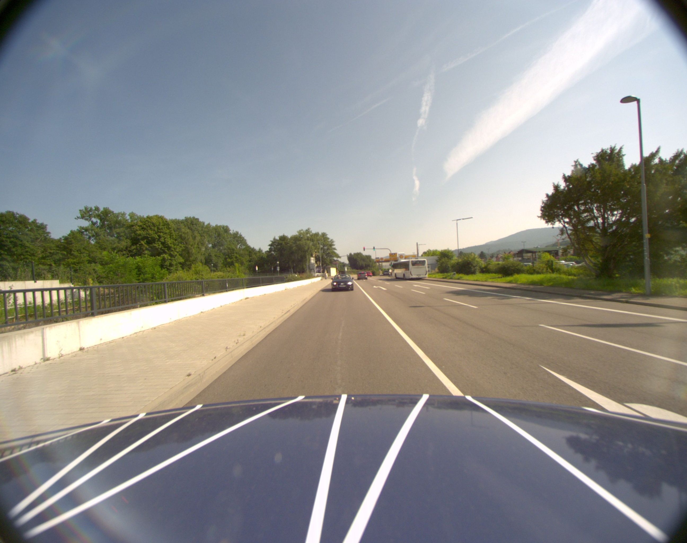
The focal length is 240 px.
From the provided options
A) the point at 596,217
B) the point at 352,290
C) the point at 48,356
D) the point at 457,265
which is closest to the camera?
the point at 48,356

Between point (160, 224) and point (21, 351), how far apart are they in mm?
71889

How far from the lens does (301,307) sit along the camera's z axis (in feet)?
39.1

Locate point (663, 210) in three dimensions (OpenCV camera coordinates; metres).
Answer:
(15.25, -3.02, 11.54)

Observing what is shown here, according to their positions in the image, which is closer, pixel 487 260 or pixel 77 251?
pixel 487 260

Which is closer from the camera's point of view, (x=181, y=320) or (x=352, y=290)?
(x=181, y=320)

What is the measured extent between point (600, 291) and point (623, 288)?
0.77 metres

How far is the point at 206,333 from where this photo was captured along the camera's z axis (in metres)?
6.69

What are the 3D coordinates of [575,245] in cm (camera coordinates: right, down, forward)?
(1581, -196, 1655)

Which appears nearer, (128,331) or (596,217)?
(128,331)

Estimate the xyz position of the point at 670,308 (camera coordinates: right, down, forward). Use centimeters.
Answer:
(1066, 112, 791)

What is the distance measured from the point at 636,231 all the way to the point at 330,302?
15868mm

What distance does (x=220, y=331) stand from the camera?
684cm

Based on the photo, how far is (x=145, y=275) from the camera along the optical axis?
62.8ft

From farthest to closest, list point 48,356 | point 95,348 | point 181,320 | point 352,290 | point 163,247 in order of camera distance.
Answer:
point 163,247 > point 352,290 > point 181,320 > point 95,348 > point 48,356

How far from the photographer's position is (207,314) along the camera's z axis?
33.2 ft

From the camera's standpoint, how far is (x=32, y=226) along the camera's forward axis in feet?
134

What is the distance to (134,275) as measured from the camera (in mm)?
17207

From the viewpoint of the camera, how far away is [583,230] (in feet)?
48.2

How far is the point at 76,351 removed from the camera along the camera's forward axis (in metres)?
4.94

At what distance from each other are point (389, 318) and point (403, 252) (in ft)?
159

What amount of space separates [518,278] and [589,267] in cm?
406

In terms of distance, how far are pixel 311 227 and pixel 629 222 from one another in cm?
7284
